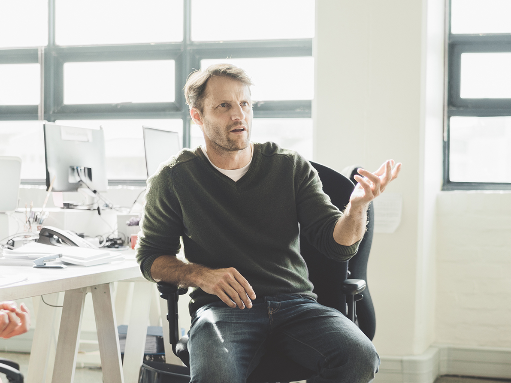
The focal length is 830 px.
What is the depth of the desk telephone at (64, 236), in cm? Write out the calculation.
Edge pixels: (38, 235), (98, 246)
Real size parallel to the image plane ≈ 21.6 cm
Size in the image = √((98 − 38)² + (246 − 235)²) = 61 px
Depth = focal length × real size ÷ size in the image = 830 × 21.6 ÷ 61 = 293.9 cm
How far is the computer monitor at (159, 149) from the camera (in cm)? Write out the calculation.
Edge pixels: (147, 126), (147, 178)
Real size parallel to the image plane ≈ 21.2 cm
Size in the image = 178 − 126 = 52 px
Depth = focal length × real size ÷ size in the image = 830 × 21.2 ÷ 52 = 338.4 cm
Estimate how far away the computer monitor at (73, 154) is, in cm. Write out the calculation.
Edge pixels: (74, 126), (74, 191)
Real size parallel to the image plane ≈ 26.3 cm
Size in the image = 191 − 126 = 65 px
Depth = focal length × real size ÷ size in the image = 830 × 26.3 ÷ 65 = 335.8 cm
